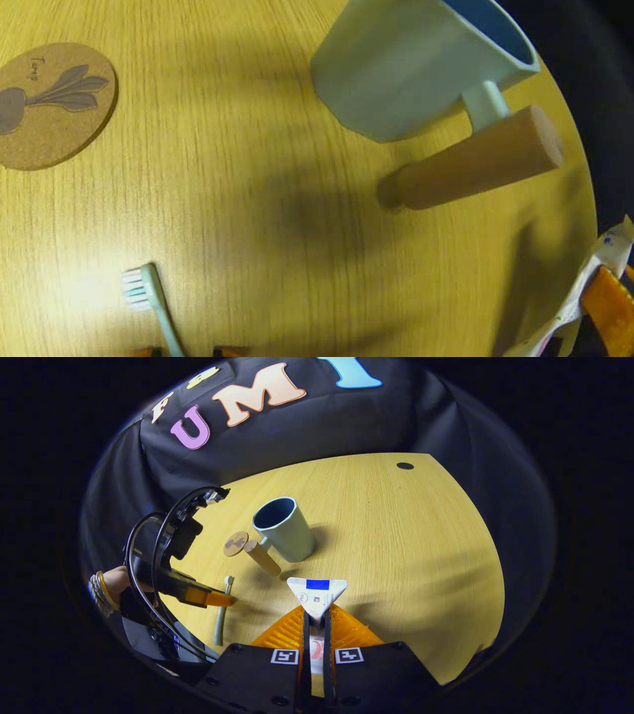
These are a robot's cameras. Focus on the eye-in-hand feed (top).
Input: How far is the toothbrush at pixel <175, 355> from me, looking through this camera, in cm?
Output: 11.4
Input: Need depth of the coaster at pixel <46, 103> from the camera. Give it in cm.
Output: 12.0
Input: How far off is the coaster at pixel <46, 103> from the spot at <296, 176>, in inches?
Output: 5.4
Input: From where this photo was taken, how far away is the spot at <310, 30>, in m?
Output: 0.198
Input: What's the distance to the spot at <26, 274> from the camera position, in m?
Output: 0.097
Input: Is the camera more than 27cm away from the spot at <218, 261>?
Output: no
